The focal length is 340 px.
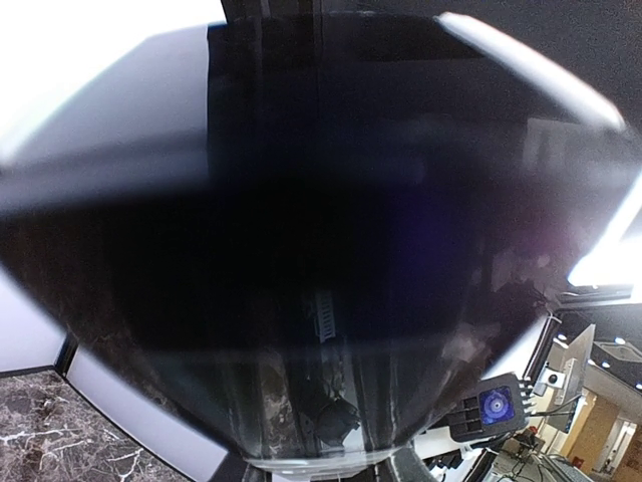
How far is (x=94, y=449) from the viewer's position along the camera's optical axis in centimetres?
49.1

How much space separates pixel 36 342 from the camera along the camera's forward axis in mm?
590

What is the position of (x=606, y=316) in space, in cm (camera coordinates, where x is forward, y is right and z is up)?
(48.2, 56.5, -14.3)

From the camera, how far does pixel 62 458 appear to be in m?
0.409

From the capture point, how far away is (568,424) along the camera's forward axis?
457mm

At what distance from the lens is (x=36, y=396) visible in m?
0.504

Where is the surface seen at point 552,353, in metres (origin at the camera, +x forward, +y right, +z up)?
(0.654, 0.572, -0.265)

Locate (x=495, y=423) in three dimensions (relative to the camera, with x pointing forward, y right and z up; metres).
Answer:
(0.168, 0.110, -0.109)

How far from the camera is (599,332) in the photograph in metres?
0.517

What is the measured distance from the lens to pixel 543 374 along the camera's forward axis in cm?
64.8

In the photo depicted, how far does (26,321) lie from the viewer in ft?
1.768

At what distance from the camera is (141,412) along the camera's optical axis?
0.691m
